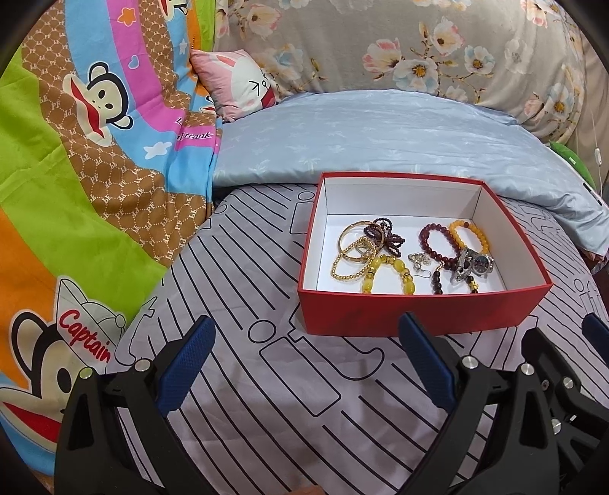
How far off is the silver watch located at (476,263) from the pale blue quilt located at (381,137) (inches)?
Roughly 14.0 inches.
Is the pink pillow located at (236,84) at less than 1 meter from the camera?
Yep.
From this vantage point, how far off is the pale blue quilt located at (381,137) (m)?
Roughly 0.456 meters.
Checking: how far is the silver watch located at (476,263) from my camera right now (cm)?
Roughly 21.2 centimeters.
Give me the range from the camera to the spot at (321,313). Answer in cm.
Roughly 16.8 centimeters.
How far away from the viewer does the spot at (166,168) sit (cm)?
Roughly 37.8 centimeters.
